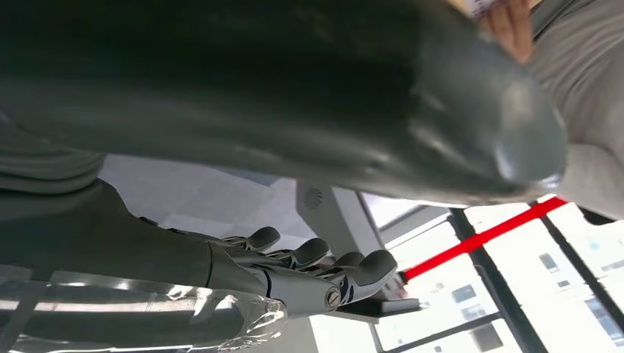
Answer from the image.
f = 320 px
- The spot at (575, 43) from the spot at (588, 182), distance (cm)? Number only.
= 27.2
- The spot at (547, 80) from the spot at (577, 76), distance (cm)? Number only.
= 5.3
- The spot at (563, 39) from the spot at (566, 81), distance (cm)? Number only.
= 8.4
- From this vantage point, how far off is the spot at (601, 110) (cm)? Number only.
= 59.0
- How far does the spot at (547, 80) lie from the point of view of this shot (cm)? Number only.
= 66.8
